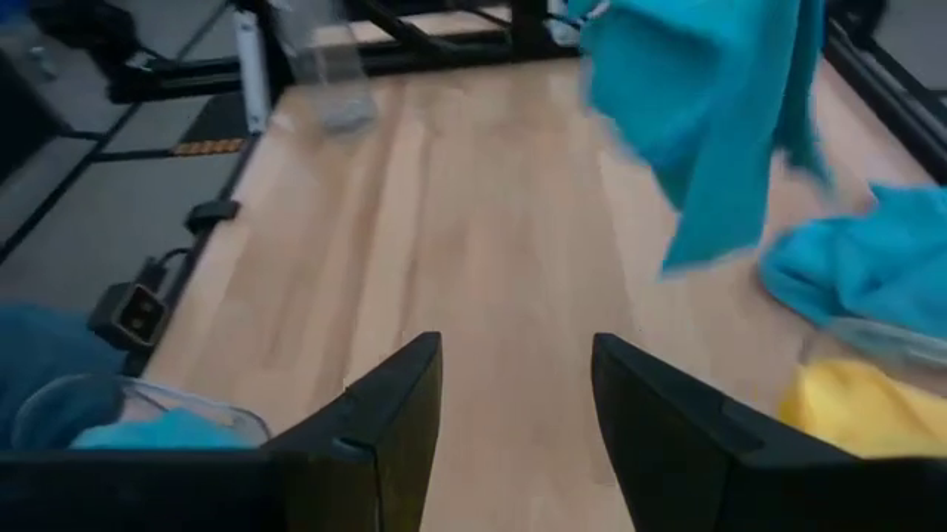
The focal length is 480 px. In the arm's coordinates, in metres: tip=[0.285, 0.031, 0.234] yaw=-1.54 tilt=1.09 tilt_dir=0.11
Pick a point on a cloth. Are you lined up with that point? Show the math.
Cloth: pixel (876, 415)
Going straight down, the gripper lands: below the image
Gap right in the image ≈ 0.163 m
Gap up in the image ≈ 0.042 m
Image right, in the arm's axes = (cos(yaw), sin(yaw)) = (cos(-1.54), sin(-1.54)) = (0.031, -1.000)
Image up, in the arm's axes = (-sin(yaw), cos(yaw)) = (1.000, 0.031)
Move = gap right × image right + gap up × image up = 0.163 × (0.031, -1.000) + 0.042 × (1.000, 0.031) = (0.047, -0.162) m
Goal = tip + move = (0.285, 0.031) + (0.047, -0.162) = (0.332, -0.131) m
Distance to move = √(0.047² + (-0.162)²) = 0.169 m
Lined up (within 0.02 m)? 0.169 ≥ 0.02, so no
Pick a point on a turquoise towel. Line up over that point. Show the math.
Turquoise towel: pixel (853, 265)
Going straight down, the gripper lands: below the image
Gap right in the image ≈ 0.242 m
Gap up in the image ≈ 0.180 m
Image right, in the arm's axes = (cos(yaw), sin(yaw)) = (cos(-1.54), sin(-1.54)) = (0.031, -1.000)
Image up, in the arm's axes = (-sin(yaw), cos(yaw)) = (1.000, 0.031)
Move = gap right × image right + gap up × image up = 0.242 × (0.031, -1.000) + 0.180 × (1.000, 0.031) = (0.188, -0.236) m
Goal = tip + move = (0.285, 0.031) + (0.188, -0.236) = (0.473, -0.205) m
Distance to move = √(0.188² + (-0.236)²) = 0.302 m
Already lined up (within 0.02 m)? 0.302 ≥ 0.02, so no
